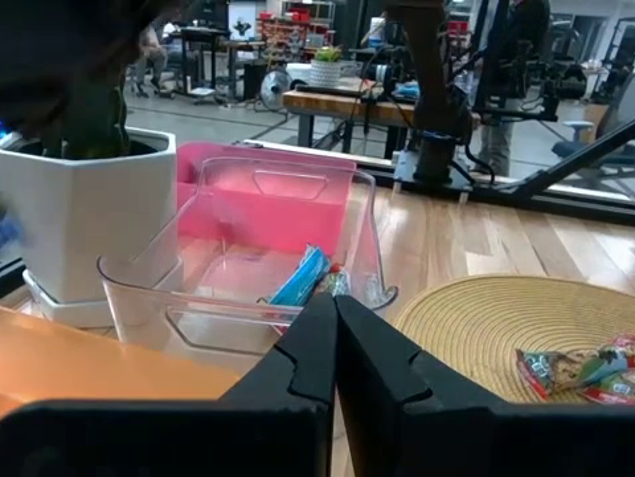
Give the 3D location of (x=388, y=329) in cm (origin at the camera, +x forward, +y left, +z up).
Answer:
(8.2, -1.3, -1.7)

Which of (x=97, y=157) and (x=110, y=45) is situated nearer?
(x=110, y=45)

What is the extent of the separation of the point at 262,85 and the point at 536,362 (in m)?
4.395

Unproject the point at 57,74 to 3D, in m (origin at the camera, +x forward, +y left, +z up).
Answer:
(0.131, 0.082, 0.052)

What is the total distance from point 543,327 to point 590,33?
459.2 centimetres

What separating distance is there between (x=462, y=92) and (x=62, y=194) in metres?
0.572

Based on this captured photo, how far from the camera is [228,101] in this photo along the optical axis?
170.69 inches

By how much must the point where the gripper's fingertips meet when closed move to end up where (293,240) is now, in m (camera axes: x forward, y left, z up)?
(0.369, 0.034, 0.018)

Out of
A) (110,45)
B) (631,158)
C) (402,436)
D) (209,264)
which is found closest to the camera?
(402,436)

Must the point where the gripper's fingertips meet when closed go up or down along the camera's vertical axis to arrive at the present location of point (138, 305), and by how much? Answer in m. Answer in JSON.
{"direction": "down", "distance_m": 0.032}

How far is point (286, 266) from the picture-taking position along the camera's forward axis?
0.465 meters

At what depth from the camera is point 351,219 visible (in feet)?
1.976

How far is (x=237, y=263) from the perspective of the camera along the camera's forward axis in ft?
1.518

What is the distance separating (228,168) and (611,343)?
434 mm

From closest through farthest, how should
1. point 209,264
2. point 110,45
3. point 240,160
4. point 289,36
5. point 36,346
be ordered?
point 110,45
point 36,346
point 209,264
point 240,160
point 289,36

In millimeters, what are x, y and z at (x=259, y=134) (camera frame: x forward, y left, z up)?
(3372, 459, 818)

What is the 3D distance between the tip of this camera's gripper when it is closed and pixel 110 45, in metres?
0.116

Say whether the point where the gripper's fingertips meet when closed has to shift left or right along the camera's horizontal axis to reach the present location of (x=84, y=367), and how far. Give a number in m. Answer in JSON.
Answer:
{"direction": "left", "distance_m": 0.154}

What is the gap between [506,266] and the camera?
51.1 centimetres

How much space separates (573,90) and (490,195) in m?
1.130

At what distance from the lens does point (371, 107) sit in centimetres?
156.9

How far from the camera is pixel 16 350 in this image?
0.894ft

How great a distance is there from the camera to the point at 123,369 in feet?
0.843

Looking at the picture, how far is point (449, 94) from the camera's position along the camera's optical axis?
62.7 cm

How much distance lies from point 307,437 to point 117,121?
0.341 meters

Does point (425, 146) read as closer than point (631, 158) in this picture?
Yes

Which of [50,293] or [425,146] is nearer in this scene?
[50,293]
